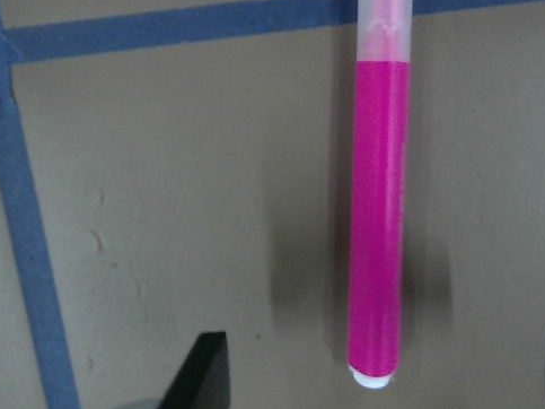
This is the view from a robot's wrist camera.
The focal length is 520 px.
What left/right and up/down correction puts the pink pen at pixel [379, 220] dead ahead of the jaws (inches)?
=> left by 0.1; up by 1.5
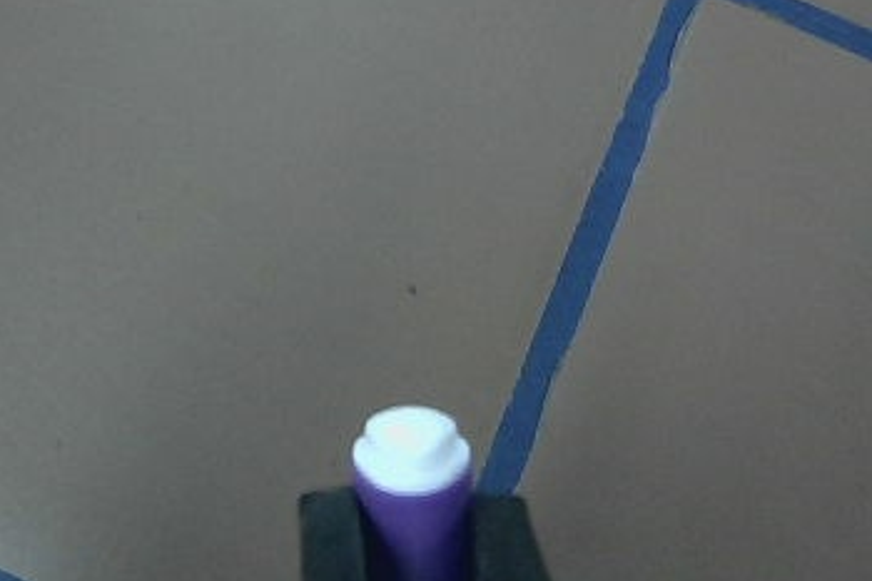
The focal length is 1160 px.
What left/right and up/down correction puts the purple pen at pixel [412, 557] dead ahead of the jaws (inches)?
=> left by 0.1; up by 0.5
